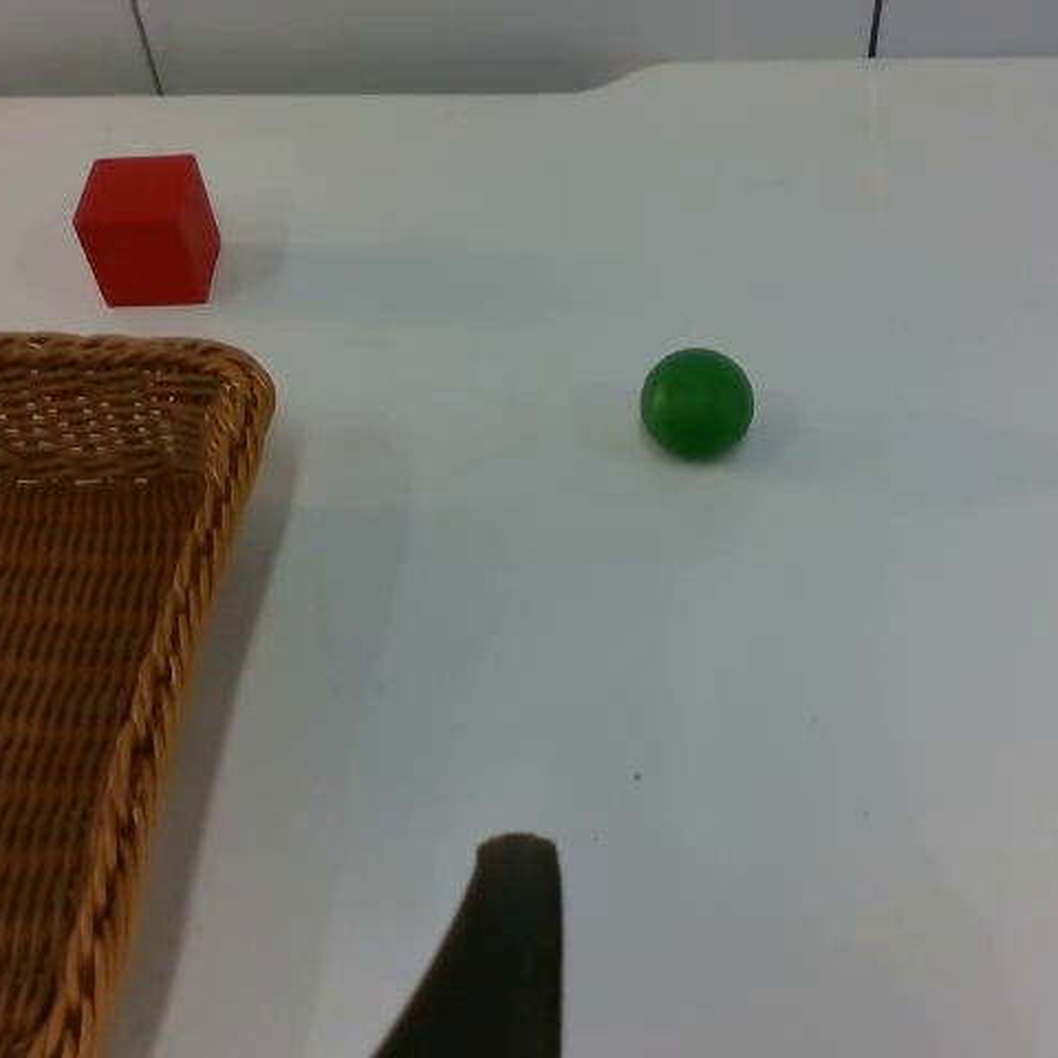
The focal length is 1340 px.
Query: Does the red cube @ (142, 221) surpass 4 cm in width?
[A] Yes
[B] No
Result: A
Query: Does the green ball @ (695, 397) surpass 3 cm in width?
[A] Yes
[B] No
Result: A
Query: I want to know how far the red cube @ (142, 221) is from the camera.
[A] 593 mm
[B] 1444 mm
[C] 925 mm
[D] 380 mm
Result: A
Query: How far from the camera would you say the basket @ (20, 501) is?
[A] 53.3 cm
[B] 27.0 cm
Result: A
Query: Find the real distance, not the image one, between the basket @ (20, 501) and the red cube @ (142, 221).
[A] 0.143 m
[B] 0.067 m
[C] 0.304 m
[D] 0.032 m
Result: A
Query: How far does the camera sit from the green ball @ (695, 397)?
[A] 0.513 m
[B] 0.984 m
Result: A
